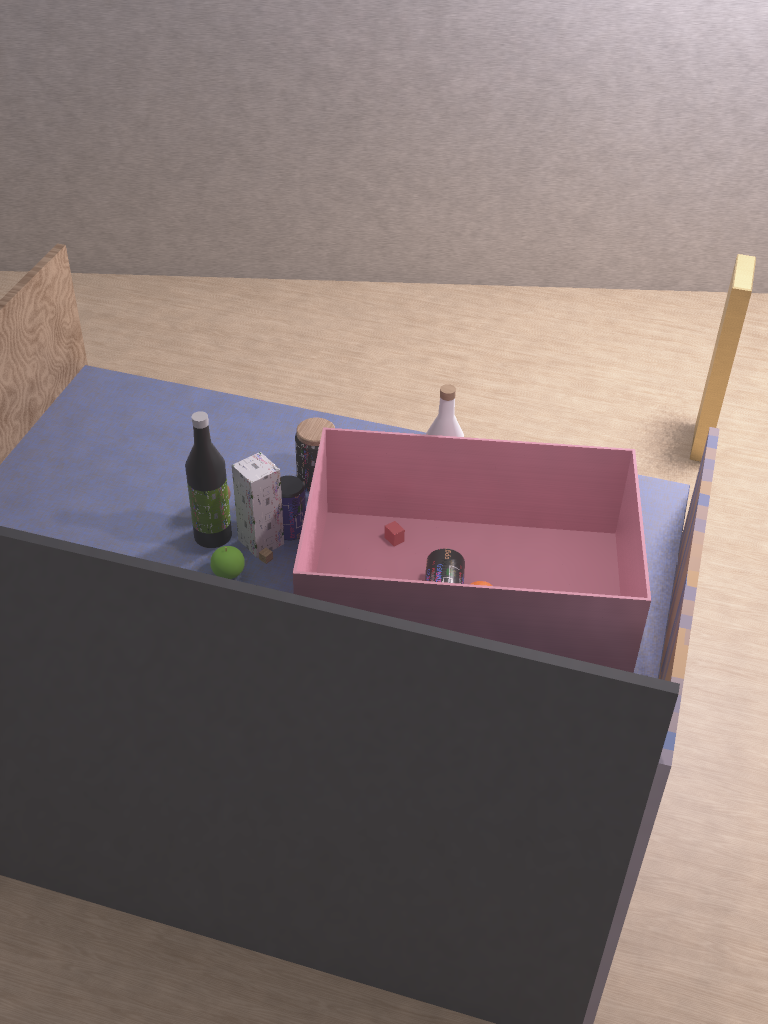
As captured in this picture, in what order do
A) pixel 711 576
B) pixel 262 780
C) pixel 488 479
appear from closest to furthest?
pixel 262 780 → pixel 488 479 → pixel 711 576

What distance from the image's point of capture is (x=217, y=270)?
15.395 feet

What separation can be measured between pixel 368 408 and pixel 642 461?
3.118 feet

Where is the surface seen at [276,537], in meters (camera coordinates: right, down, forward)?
(-0.213, 0.050, 2.324)

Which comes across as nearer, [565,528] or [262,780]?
[262,780]

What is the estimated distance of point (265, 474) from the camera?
2207 mm

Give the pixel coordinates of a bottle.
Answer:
[207, 488]

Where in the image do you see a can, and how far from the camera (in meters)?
[293,506], 2.296 meters

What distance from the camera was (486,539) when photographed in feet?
7.768

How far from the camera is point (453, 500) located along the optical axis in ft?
7.765

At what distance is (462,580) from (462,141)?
2573mm

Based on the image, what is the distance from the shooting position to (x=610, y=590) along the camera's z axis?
7.439 feet

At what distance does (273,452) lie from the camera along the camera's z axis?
2.565 meters

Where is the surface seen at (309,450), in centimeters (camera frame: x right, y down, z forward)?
(-15.1, -12.5, 238.6)

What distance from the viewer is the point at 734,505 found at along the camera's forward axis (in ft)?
12.276

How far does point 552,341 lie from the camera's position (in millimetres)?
4413

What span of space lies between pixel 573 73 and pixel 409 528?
95.20 inches

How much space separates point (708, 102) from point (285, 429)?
95.68 inches
